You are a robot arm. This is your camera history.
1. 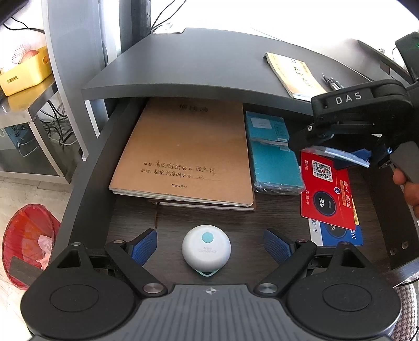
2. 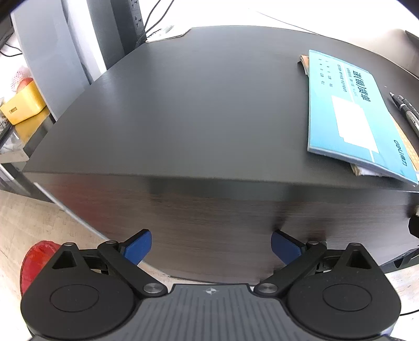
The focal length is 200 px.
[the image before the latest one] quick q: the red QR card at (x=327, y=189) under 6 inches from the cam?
no
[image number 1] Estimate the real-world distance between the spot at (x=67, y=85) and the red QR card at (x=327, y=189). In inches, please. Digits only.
30.9
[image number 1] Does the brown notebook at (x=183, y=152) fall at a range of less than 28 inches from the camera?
yes
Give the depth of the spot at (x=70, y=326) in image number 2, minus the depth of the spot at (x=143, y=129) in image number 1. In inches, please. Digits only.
-11.1
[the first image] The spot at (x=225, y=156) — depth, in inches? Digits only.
12.0
